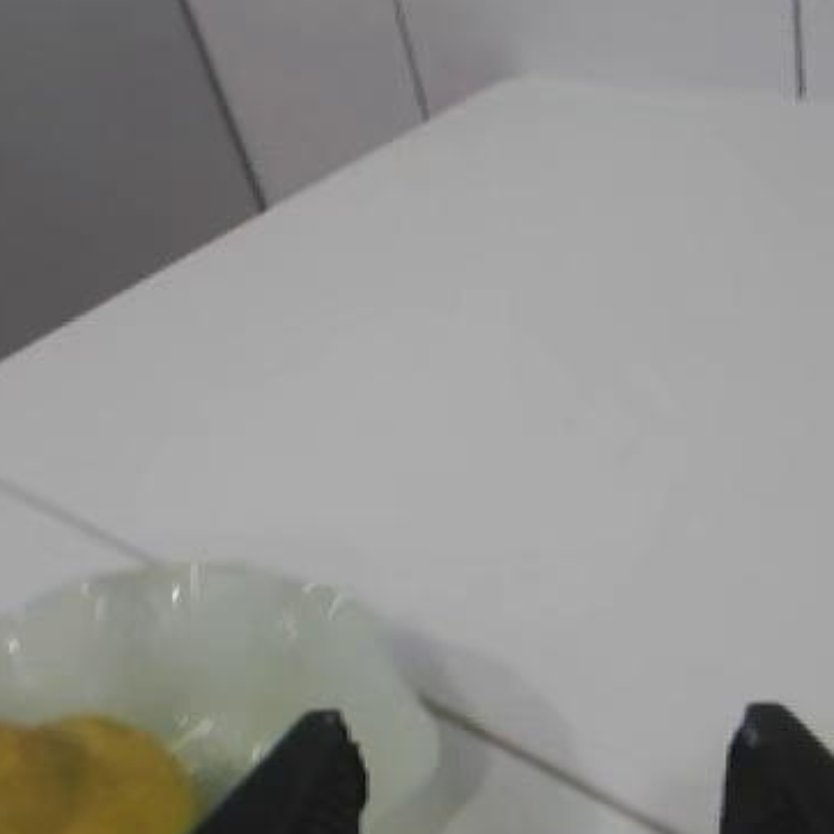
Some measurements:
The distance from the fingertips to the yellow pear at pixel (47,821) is 258 millimeters.
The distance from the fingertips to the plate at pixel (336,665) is 276 millimeters.
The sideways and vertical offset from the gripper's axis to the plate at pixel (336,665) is 64 millimeters left and 137 millimeters down.
